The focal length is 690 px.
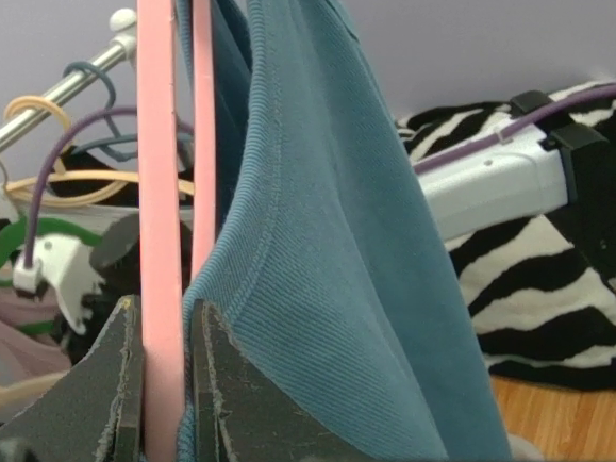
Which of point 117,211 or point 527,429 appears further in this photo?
point 527,429

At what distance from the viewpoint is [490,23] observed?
0.947m

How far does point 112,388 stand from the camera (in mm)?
91

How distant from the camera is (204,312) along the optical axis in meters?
0.131

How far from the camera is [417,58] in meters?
1.013

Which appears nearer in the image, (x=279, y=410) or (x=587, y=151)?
(x=279, y=410)

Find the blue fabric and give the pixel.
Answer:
[331, 242]

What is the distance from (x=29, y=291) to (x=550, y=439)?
0.603 metres

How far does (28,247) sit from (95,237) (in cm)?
6.7

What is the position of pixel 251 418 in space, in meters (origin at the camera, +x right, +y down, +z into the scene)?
(-0.007, 0.023, 0.085)

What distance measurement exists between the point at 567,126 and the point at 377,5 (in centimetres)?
53.3

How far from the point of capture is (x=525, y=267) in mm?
870

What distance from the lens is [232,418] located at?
0.275 feet

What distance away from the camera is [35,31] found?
2.969ft

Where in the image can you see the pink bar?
(160, 83)

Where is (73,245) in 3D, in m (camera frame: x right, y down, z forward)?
(-0.192, 0.012, 0.543)

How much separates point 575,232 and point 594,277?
1.261 ft

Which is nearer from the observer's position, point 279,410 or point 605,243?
point 279,410

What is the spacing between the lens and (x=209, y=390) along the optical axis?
0.095m
